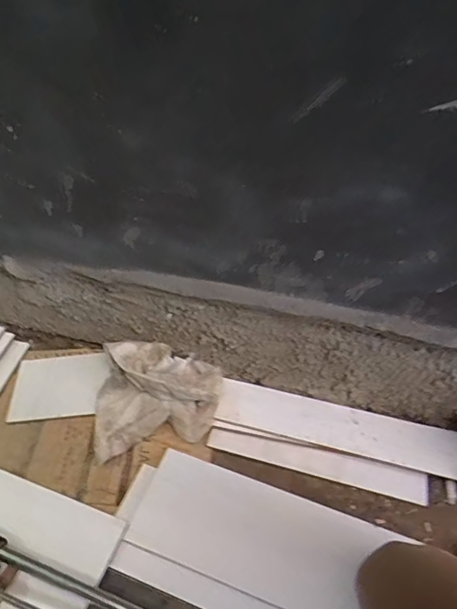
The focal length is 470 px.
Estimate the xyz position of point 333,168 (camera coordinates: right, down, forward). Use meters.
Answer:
(0.136, -0.177, 0.624)

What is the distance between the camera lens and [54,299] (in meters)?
0.944

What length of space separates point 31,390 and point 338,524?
0.666 m

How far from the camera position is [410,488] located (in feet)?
2.838

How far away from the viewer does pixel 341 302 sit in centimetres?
75.1

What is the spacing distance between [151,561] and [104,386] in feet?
1.156

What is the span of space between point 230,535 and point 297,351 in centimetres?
34.4

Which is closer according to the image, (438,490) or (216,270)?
(216,270)

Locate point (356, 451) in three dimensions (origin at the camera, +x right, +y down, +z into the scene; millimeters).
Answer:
(238, 276, 880)

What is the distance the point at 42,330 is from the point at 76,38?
0.665 m

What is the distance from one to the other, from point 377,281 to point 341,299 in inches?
2.59

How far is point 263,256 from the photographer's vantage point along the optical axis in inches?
28.70

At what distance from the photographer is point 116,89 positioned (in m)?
0.609

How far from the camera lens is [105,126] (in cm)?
64.4

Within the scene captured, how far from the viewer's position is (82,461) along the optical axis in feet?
2.835

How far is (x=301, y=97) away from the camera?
563 millimetres

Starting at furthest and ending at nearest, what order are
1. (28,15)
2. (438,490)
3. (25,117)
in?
1. (438,490)
2. (25,117)
3. (28,15)

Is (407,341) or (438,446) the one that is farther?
(438,446)

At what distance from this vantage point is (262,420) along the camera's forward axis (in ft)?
2.979

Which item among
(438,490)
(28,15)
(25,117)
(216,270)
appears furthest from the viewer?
(438,490)

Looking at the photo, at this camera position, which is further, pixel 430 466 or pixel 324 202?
pixel 430 466

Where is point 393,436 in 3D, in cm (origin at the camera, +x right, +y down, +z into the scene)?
(31.2, 25.1, 89.8)

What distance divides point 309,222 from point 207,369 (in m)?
0.402
